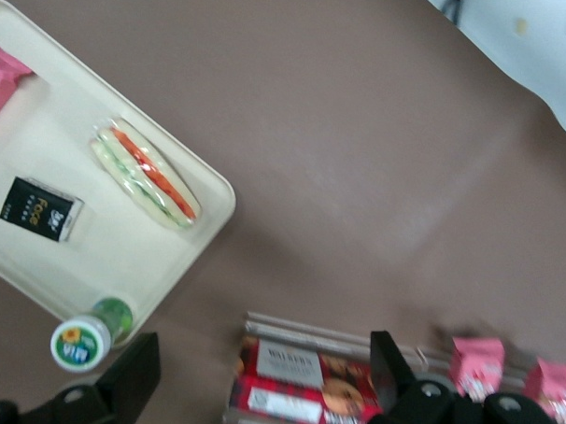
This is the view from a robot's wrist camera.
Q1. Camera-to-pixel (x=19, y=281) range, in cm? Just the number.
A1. 45.2

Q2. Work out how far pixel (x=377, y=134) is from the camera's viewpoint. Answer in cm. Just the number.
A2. 45.0

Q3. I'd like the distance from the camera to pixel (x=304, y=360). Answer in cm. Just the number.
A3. 41.7

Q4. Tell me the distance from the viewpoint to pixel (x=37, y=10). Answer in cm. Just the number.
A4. 42.8

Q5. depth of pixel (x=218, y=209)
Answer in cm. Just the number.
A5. 44.9

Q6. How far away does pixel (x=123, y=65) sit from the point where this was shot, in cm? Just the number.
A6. 43.6

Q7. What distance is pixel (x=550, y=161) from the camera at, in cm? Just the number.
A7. 45.8

